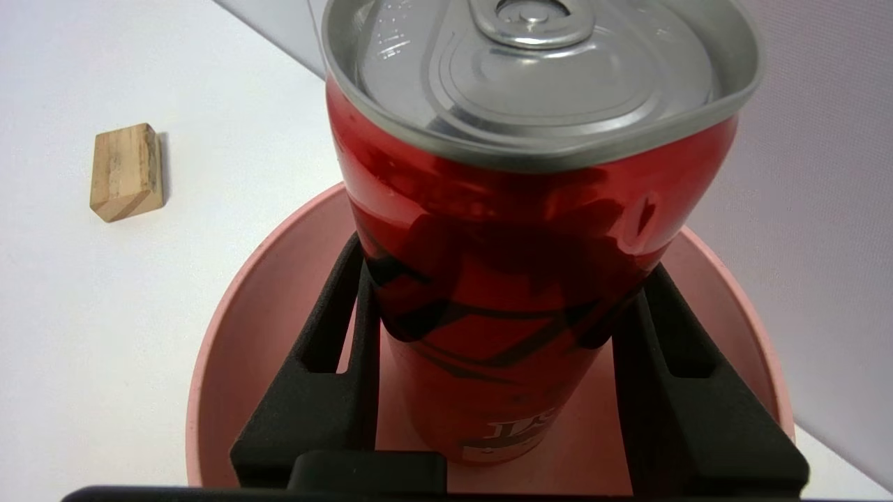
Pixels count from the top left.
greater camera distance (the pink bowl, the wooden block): the wooden block
